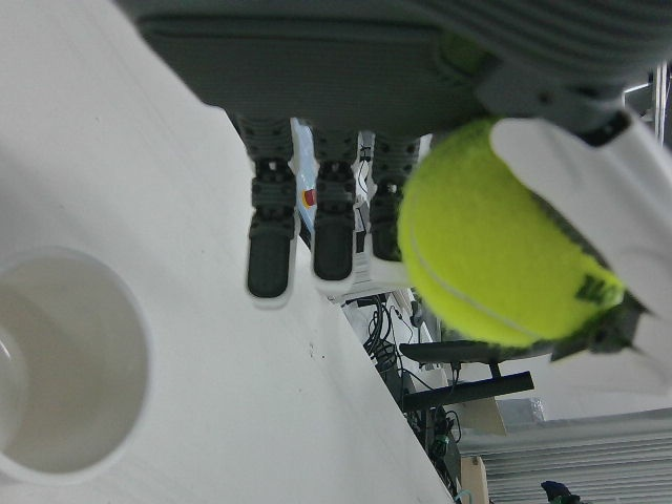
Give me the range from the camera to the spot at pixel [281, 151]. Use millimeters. 162 mm
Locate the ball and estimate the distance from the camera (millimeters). [494, 242], 105 mm
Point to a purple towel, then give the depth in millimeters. Purple towel not visible
